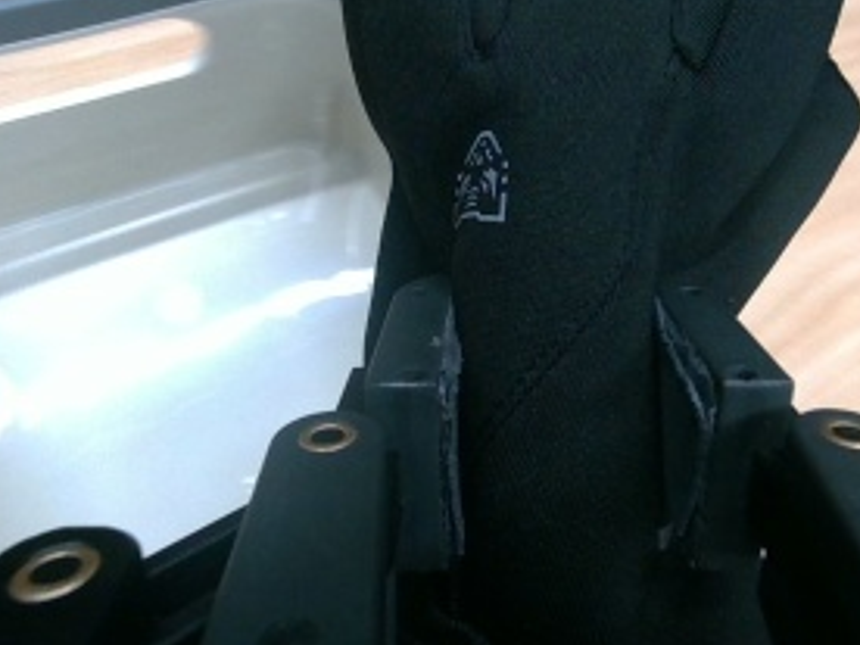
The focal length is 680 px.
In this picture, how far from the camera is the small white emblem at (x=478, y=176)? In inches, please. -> 3.8 inches
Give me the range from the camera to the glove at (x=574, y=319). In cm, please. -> 9.4 centimeters
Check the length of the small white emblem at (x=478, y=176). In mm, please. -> 13 millimeters
